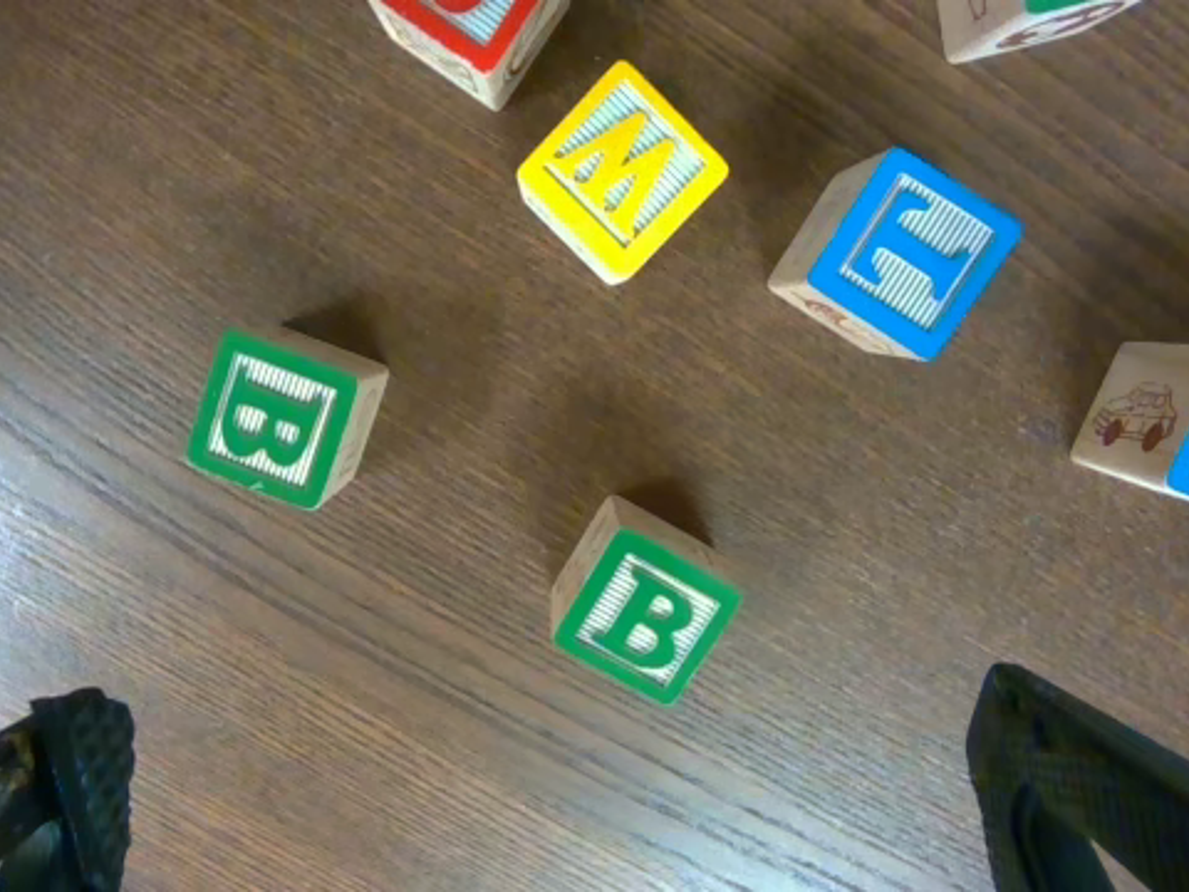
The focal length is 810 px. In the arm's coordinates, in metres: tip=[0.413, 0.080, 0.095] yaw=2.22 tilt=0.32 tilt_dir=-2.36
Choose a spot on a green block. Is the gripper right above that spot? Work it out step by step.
Green block: at (650, 610)
Where the gripper would land: (542, 528)
Offset right in the picture ≈ 0.023 m
Offset up in the picture ≈ -0.010 m
Picture right, in the arm's axes = (cos(yaw), sin(yaw)) = (cos(2.22), sin(2.22)) = (-0.605, 0.797)
Picture up, in the arm's axes = (-sin(yaw), cos(yaw)) = (-0.797, -0.605)
Move = offset right · picture right + offset up · picture up = 0.023 · (-0.605, 0.797) + (-0.010) · (-0.797, -0.605) = (-0.006, 0.024) m
Target = tip + move = (0.413, 0.080) + (-0.006, 0.024) = (0.407, 0.104) m
Length of the move = √((-0.006)² + 0.024²) = 0.025 m
Lined up (within 0.02 m)? 0.025 ≥ 0.02, so no
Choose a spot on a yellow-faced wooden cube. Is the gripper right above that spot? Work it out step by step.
Yellow-faced wooden cube: at (620, 172)
Where the gripper would land: (542, 528)
Offset right in the picture ≈ 0.014 m
Offset up in the picture ≈ 0.077 m
Picture right, in the arm's axes = (cos(yaw), sin(yaw)) = (cos(2.22), sin(2.22)) = (-0.605, 0.797)
Picture up, in the arm's axes = (-sin(yaw), cos(yaw)) = (-0.797, -0.605)
Move = offset right · picture right + offset up · picture up = 0.014 · (-0.605, 0.797) + 0.077 · (-0.797, -0.605) = (-0.070, -0.035) m
Target = tip + move = (0.413, 0.080) + (-0.070, -0.035) = (0.343, 0.045) m
Length of the move = √((-0.070)² + (-0.035)²) = 0.078 m
Lined up (within 0.02 m)? 0.078 ≥ 0.02, so no
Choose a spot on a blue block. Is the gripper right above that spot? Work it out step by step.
Blue block: at (917, 249)
Where the gripper would land: (542, 528)
Offset right in the picture ≈ 0.071 m
Offset up in the picture ≈ 0.064 m
Picture right, in the arm's axes = (cos(yaw), sin(yaw)) = (cos(2.22), sin(2.22)) = (-0.605, 0.797)
Picture up, in the arm's axes = (-sin(yaw), cos(yaw)) = (-0.797, -0.605)
Move = offset right · picture right + offset up · picture up = 0.071 · (-0.605, 0.797) + 0.064 · (-0.797, -0.605) = (-0.094, 0.018) m
Target = tip + move = (0.413, 0.080) + (-0.094, 0.018) = (0.319, 0.098) m
Length of the move = √((-0.094)² + 0.018²) = 0.096 m
Lined up (within 0.02 m)? 0.096 ≥ 0.02, so no
